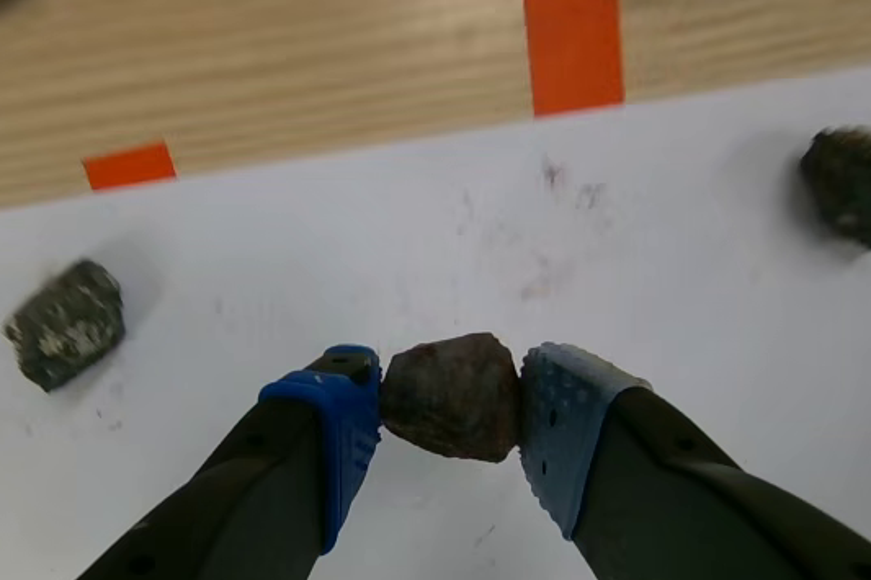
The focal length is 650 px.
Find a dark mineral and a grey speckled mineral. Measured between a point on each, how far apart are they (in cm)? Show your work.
Dark mineral: pixel (862, 185), depth ≈ 12.9 cm
Grey speckled mineral: pixel (64, 321), depth ≈ 13.6 cm
Difference across the image ≈ 16.8 cm
Depth difference = 13.6 - 12.9 = 0.7 cm
Total distance = sqrt(difference across the image^2 + depth difference^2) = sqrt(16.8^2 + 0.7^2) = 16.8 cm
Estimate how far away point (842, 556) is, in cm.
7.5
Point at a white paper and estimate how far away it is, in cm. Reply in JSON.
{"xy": [652, 268], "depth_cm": 15.1}
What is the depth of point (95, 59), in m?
0.141
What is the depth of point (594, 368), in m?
0.127
